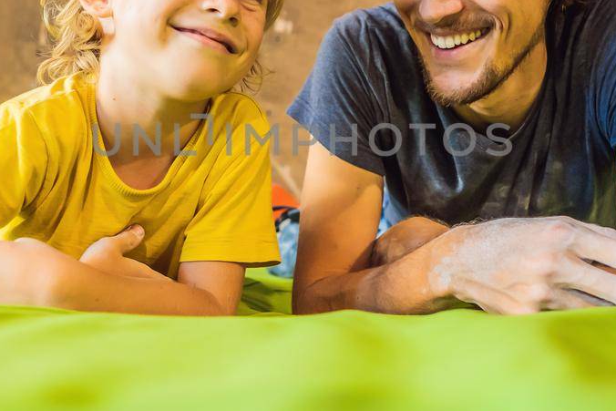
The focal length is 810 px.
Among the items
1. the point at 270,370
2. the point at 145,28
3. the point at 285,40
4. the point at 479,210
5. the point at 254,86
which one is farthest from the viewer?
the point at 285,40

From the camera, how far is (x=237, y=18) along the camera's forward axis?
1.04 meters

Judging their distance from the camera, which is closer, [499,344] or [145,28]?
[499,344]

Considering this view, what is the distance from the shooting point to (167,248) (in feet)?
3.78

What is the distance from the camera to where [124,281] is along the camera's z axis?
0.84 metres

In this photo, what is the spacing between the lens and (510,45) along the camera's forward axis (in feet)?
3.38

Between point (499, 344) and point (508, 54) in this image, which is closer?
point (499, 344)

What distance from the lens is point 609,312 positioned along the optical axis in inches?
24.7

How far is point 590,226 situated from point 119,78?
2.11ft

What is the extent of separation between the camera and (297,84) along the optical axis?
2242 millimetres

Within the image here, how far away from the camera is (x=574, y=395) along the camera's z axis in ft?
1.23

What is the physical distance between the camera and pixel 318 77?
114 cm

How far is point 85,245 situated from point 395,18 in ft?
1.77

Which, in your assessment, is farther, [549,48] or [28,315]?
[549,48]

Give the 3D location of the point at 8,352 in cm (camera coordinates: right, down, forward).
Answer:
(-16, 8, 45)

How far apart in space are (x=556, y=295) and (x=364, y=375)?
37 centimetres

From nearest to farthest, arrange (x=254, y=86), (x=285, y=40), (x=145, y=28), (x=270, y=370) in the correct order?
(x=270, y=370) → (x=145, y=28) → (x=254, y=86) → (x=285, y=40)

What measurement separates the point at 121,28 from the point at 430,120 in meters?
0.45

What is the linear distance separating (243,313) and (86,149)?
0.30 metres

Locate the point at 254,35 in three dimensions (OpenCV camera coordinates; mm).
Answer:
(-71, -229, 1066)

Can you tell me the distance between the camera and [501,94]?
1.07 metres

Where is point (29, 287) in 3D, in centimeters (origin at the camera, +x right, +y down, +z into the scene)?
(-27, 8, 79)

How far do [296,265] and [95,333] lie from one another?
1.78 ft
